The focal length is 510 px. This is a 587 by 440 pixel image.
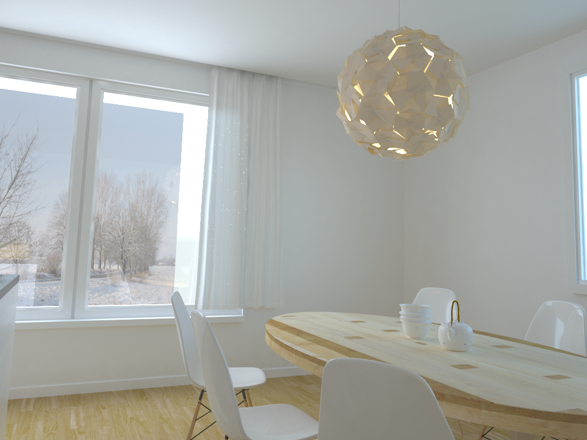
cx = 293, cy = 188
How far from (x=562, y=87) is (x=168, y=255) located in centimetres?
330

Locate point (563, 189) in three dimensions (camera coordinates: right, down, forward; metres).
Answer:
(1.90, 0.01, 3.57)

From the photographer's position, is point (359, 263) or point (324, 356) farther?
point (359, 263)

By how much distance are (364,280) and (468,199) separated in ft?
4.18

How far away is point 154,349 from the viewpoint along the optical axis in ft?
13.4

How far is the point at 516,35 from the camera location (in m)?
3.63

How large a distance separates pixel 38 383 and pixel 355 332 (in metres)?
2.57

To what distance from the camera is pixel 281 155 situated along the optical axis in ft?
15.2

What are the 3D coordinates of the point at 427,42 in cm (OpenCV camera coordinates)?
(61, -66, 229)

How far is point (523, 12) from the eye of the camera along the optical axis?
3.28m

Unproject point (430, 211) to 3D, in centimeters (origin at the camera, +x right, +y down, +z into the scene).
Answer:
(131, 22, 485)

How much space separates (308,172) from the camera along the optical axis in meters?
4.81

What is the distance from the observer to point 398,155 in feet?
7.95

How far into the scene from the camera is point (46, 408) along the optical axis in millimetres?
3477

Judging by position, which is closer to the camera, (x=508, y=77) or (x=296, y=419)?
(x=296, y=419)

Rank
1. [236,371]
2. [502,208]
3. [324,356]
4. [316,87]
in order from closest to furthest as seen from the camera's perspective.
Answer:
1. [324,356]
2. [236,371]
3. [502,208]
4. [316,87]

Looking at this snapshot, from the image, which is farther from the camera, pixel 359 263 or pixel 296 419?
pixel 359 263

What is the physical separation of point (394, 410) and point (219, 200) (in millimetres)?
3349

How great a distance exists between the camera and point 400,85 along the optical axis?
2.21 metres

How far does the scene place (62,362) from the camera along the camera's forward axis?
12.5 feet

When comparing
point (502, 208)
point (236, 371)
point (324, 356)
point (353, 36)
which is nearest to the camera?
point (324, 356)

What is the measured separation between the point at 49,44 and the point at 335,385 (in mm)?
3776

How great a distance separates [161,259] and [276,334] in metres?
2.08
